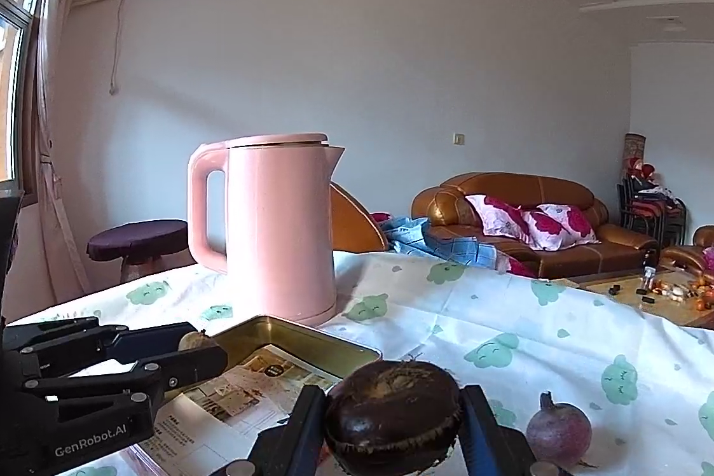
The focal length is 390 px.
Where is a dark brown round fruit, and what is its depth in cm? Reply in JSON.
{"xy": [394, 420], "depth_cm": 9.9}
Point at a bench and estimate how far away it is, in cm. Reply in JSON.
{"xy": [138, 239], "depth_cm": 168.6}
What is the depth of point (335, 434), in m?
0.103
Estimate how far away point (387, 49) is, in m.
2.432
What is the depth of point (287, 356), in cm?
38.6
